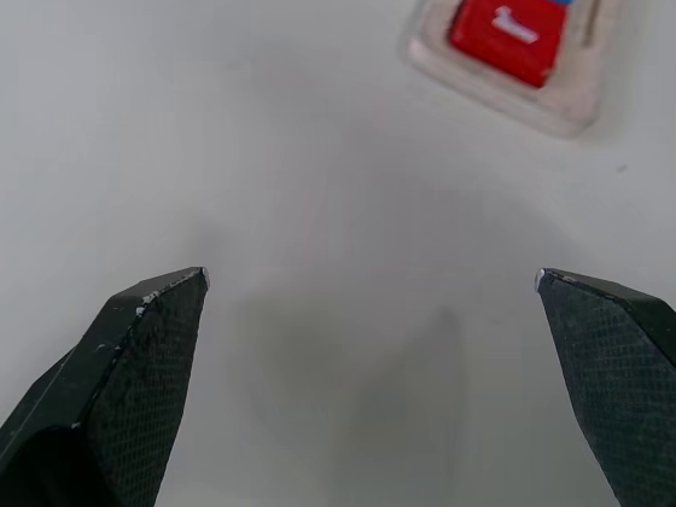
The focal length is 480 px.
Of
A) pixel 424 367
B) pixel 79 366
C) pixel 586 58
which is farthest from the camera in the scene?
pixel 586 58

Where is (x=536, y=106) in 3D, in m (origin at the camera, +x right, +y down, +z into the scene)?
(0.060, -0.045, 0.145)

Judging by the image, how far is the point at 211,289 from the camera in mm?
113

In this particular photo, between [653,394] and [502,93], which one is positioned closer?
[653,394]

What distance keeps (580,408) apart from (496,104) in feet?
0.313

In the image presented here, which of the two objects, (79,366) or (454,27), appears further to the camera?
(454,27)

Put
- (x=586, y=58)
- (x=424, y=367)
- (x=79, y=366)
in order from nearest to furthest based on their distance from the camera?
(x=79, y=366), (x=424, y=367), (x=586, y=58)

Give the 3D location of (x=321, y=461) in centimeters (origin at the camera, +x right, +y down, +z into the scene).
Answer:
(-0.3, 4.3, 9.9)

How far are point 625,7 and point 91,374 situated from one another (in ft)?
0.632

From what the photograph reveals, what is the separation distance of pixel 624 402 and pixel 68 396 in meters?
0.078

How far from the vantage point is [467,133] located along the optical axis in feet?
0.473

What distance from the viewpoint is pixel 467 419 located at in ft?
0.373

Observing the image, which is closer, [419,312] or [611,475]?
[611,475]

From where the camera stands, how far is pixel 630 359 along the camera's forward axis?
0.236 ft

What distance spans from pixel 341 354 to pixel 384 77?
8.4 cm

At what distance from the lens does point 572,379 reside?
3.46 inches

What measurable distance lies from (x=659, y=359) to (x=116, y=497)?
0.246 ft

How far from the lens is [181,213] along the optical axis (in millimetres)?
119

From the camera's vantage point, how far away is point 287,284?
0.385 ft

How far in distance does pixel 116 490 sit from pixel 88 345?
1.9cm

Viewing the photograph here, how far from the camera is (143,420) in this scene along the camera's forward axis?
6.8 centimetres

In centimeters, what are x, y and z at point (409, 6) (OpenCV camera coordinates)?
(2.3, -7.9, 15.1)

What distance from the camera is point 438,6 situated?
0.479ft
